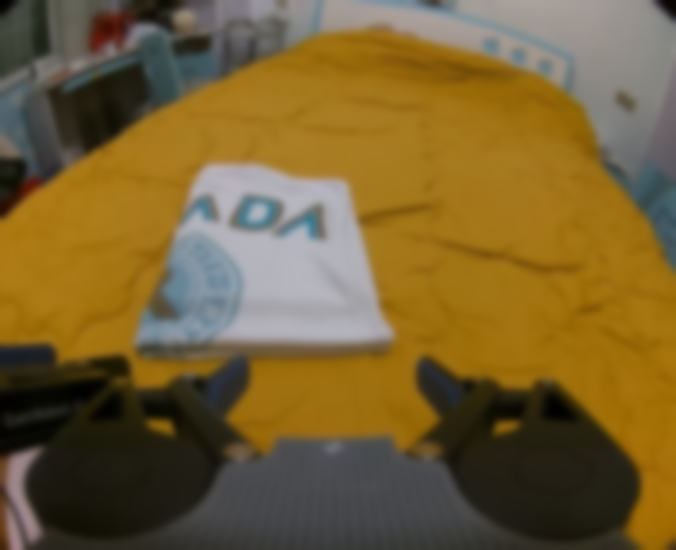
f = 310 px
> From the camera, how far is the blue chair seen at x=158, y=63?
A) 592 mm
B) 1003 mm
B) 1003 mm
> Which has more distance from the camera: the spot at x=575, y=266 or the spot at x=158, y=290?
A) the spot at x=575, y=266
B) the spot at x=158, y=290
A) the spot at x=575, y=266
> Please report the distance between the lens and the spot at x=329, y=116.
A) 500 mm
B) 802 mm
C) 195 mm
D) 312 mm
B) 802 mm
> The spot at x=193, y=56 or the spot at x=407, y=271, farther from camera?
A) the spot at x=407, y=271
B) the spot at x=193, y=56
B) the spot at x=193, y=56
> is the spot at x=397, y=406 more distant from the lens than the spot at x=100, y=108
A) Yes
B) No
B) No
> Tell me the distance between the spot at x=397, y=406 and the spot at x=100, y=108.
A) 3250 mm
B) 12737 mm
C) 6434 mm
A) 3250 mm
